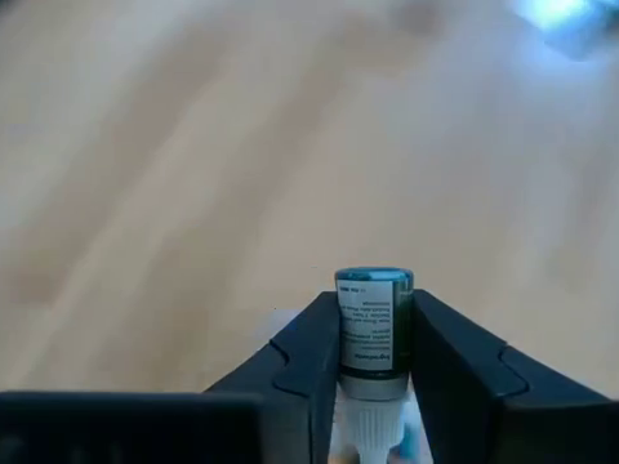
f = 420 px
Q1. Does the point at (515, 76) or the point at (231, 179) sit farther from the camera?
A1. point at (515, 76)

Q2. Pick the farther one: the point at (529, 161) or the point at (151, 18).
A2. point at (529, 161)

Q3. How far is the point at (199, 151) from where the picture was taken in m?
A3. 0.313

Q4. Distance of the point at (216, 311) from the lens in m?
A4. 0.294

Q5. What's the range from the camera to the point at (473, 81) in m?
A5. 0.397

Q6. How far would I have to move to get from the point at (529, 161) to the point at (199, 151) in a straight line in m?
A6. 0.306

Q7. Straight-line distance, the point at (216, 311) to the point at (151, 18) in m?
A7. 0.229

